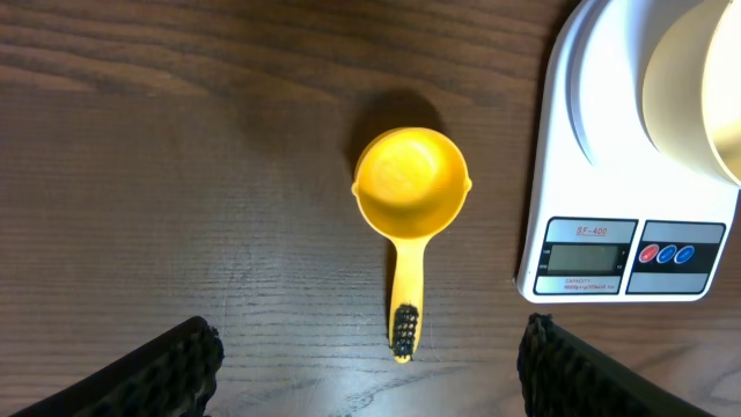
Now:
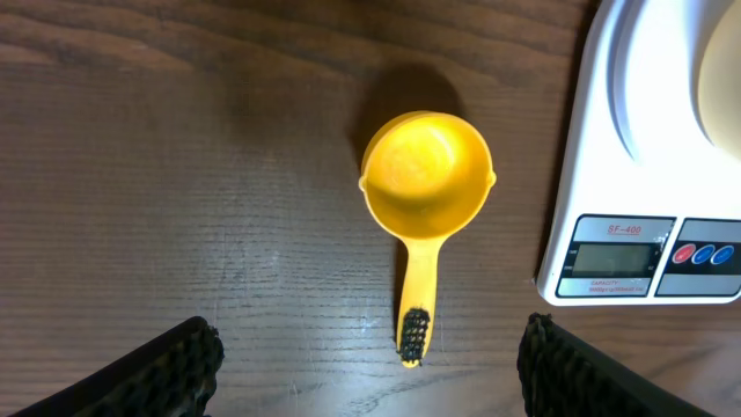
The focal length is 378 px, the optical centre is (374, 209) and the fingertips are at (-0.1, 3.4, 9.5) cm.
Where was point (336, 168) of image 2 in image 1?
[333, 179]
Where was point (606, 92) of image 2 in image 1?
[565, 107]
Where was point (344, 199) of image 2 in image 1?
[340, 206]
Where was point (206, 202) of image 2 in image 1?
[218, 209]
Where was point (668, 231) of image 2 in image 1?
[632, 232]
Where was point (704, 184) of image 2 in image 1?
[660, 188]
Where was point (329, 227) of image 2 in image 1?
[327, 231]
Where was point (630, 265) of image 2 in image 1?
[600, 264]
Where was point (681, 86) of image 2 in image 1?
[628, 98]
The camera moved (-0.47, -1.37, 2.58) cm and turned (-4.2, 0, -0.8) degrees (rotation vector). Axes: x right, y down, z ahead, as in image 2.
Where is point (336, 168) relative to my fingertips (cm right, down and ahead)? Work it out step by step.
In image 1: (333, 179)
Lens distortion: small
With the camera's turn undone = (333, 179) rotated by (4.2, 0, 0.8) degrees = (333, 150)
Parallax in y = 150 - 168 = -18 px
Pixels from centre = 150 - 209 = -59 px
Depth = (focal length * move down - pixels from centre * move ahead) / parallax = (378 * (-1.37) - (-59) * 2.58) / (-18) = (-517.86 - (-152.22)) / (-18) = -365.64 / (-18) = 20.3 cm
Right of the camera = (x - centre x) * depth / focal length = (336 - 374) * 20.3 / 378 = -2.0 cm
Down from the camera = (y - centre y) * depth / focal length = (168 - 209) * 20.3 / 378 = -2.2 cm
Offset = (right, down, depth) - fingertips = (-2.0, -2.2, 20.3) - (-0.1, 3.4, 9.5) = (-1.9, -5.6, 10.8) cm
Is that point where the fingertips would close? no
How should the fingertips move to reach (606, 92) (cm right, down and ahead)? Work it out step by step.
In image 1: (565, 107)
Lens distortion: small
With the camera's turn undone = (565, 107) rotated by (4.2, 0, 0.8) degrees = (571, 79)
Parallax in x = 571 - 606 = -35 px
Pixels from centre = 571 - 374 = 197 px
Depth = (focal length * move right - pixels from centre * move ahead) / parallax = (378 * (-0.47) - 197 * 2.58) / (-35) = (-177.66 - 508.26) / (-35) = -685.92 / (-35) = 19.6 cm
Right of the camera: about 12.2 cm
Down from the camera: about -6.2 cm
Offset = (right, down, depth) - fingertips = (12.2, -6.2, 19.6) - (-0.1, 3.4, 9.5) = (12.3, -9.6, 10.1) cm
Is that point where the fingertips would close? no
